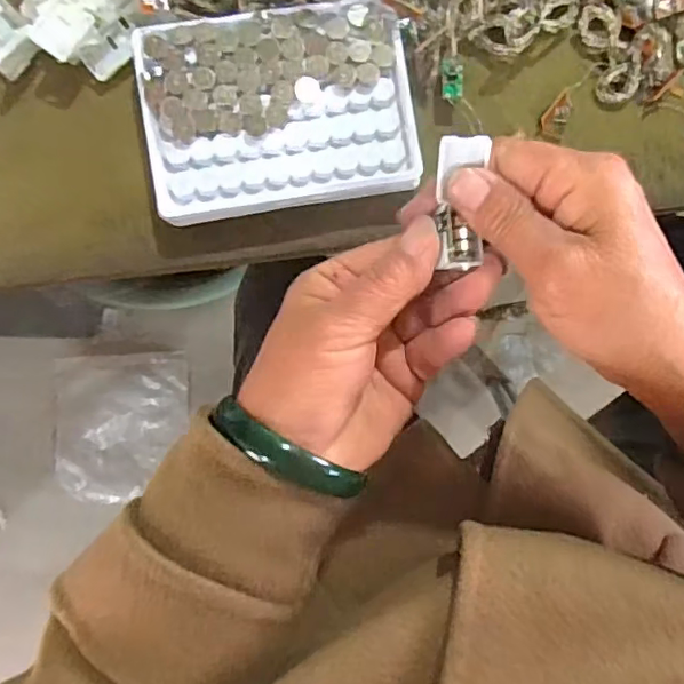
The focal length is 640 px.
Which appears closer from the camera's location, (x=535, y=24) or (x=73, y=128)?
(x=535, y=24)

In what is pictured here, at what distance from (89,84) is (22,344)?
0.80m

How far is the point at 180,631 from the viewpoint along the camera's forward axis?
252 mm

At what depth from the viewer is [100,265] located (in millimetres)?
360

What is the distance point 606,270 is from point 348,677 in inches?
6.57

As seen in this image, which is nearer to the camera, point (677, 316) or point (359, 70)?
point (677, 316)

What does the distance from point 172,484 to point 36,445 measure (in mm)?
924

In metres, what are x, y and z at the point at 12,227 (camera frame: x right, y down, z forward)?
(-0.165, -0.059, 0.362)

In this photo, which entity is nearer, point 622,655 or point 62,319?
point 622,655

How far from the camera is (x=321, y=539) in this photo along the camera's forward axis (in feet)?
0.91

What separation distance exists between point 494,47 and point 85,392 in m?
0.94

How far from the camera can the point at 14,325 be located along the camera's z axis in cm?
83.9

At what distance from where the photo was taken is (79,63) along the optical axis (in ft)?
1.16

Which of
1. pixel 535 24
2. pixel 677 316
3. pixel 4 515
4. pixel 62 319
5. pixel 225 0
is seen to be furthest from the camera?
pixel 4 515

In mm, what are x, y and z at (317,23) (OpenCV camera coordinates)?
(-9, -156, 318)

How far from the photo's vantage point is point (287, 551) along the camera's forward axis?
0.27m

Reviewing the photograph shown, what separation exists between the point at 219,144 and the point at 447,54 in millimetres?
124

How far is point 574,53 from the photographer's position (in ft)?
1.07

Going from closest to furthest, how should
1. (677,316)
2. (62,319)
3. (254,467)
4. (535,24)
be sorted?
1. (677,316)
2. (254,467)
3. (535,24)
4. (62,319)

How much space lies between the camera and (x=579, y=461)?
0.38m

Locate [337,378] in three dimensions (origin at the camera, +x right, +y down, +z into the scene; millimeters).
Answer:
(1, 14, 250)

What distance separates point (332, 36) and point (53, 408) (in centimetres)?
91.7

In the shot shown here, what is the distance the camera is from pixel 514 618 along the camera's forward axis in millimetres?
225
